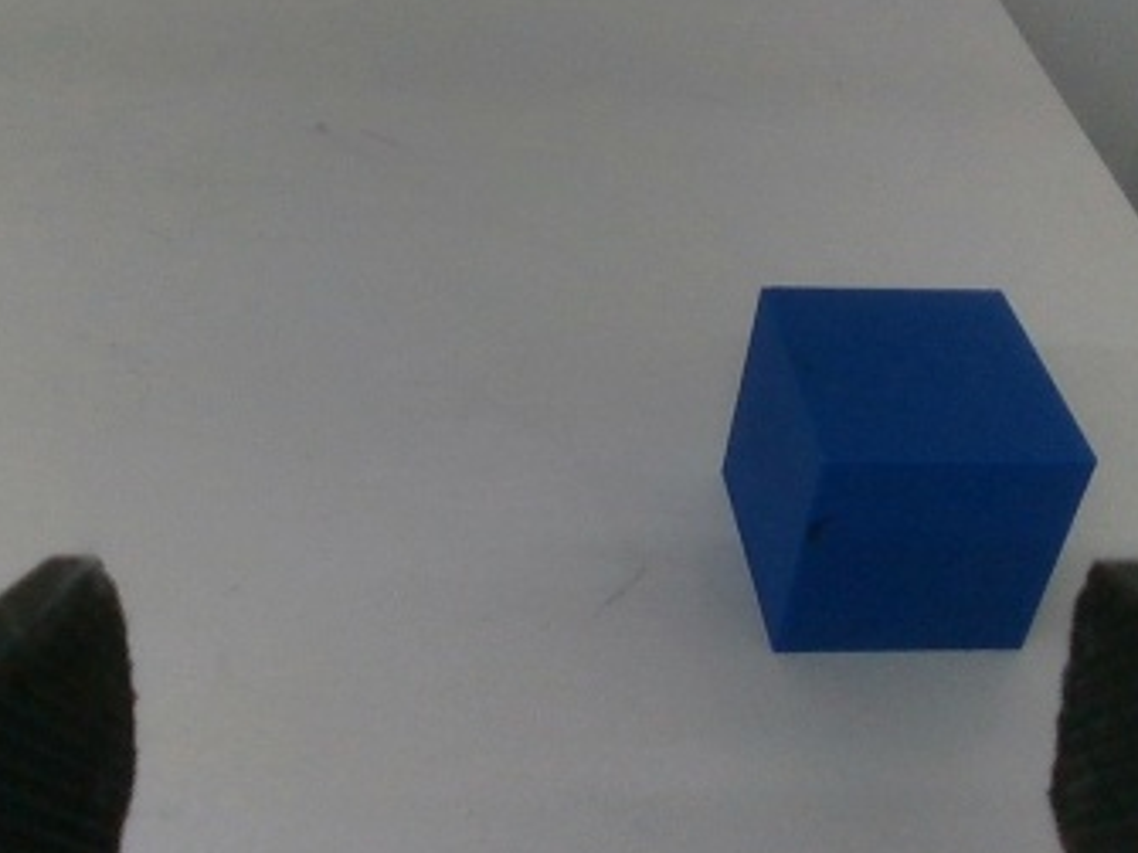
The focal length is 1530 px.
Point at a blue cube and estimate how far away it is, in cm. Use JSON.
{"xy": [905, 467], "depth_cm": 27.2}
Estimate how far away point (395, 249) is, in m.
0.399
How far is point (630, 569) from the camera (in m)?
0.318
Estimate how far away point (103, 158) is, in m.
0.419
